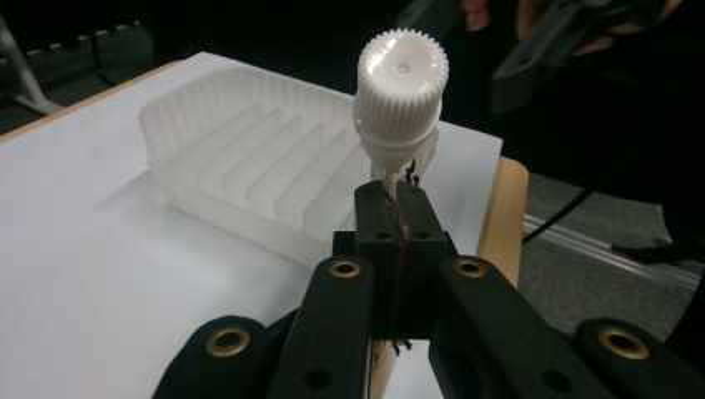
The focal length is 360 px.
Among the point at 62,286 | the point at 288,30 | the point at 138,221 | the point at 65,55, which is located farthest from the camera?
the point at 65,55

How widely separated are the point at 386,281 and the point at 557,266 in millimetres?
1263

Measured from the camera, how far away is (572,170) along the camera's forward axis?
4.145 feet

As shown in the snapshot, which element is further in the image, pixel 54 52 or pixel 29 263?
pixel 54 52

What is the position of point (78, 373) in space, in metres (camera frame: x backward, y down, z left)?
(-0.231, 0.112, 0.177)

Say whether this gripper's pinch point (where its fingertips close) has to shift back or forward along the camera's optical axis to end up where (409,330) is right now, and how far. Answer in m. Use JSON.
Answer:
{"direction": "back", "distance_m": 0.033}

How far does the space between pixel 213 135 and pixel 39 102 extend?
1731 millimetres

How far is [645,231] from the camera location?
1.305 metres

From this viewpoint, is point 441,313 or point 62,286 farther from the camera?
point 62,286

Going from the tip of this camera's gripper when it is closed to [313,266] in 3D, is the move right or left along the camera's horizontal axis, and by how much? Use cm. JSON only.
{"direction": "left", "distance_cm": 4.2}

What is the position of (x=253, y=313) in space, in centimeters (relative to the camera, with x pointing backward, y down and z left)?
(-27.4, 8.6, 7.5)

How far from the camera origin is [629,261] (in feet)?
3.900

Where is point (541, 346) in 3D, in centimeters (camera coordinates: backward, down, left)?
(-5.0, 2.1, -2.6)

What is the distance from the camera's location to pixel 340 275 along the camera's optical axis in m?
0.069

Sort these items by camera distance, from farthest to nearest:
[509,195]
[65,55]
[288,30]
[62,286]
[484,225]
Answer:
[65,55] → [288,30] → [509,195] → [484,225] → [62,286]

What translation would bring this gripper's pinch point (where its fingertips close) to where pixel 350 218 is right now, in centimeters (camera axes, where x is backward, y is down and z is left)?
(-16.8, 0.7, 1.2)

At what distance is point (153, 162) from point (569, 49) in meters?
0.310

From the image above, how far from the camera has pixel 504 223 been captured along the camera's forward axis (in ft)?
1.316

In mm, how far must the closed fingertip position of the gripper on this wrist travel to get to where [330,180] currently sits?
186

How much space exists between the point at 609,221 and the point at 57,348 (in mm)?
1584

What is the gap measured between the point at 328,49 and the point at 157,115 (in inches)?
37.48

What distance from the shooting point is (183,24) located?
1.366m

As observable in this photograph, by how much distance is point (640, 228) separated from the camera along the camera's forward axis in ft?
4.323

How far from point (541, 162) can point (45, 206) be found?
1361mm

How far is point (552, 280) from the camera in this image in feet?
3.630

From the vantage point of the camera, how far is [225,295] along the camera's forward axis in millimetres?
282

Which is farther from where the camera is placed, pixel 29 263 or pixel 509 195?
pixel 509 195
